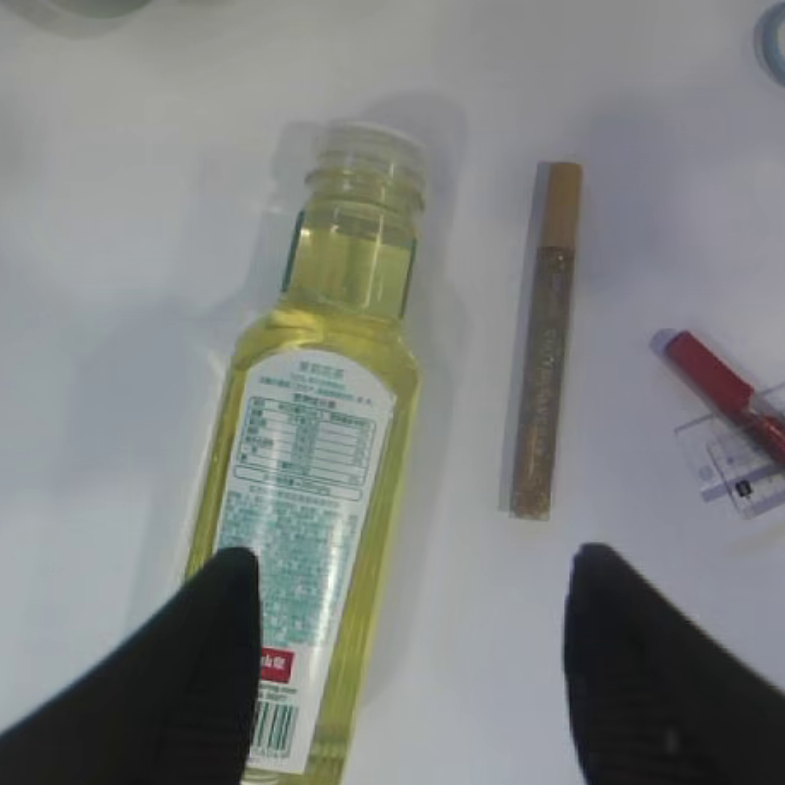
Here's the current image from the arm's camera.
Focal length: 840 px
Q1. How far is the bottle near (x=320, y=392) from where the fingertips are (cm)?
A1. 13.0cm

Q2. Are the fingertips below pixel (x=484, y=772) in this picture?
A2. no

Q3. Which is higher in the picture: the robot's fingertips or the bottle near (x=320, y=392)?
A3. the bottle near (x=320, y=392)

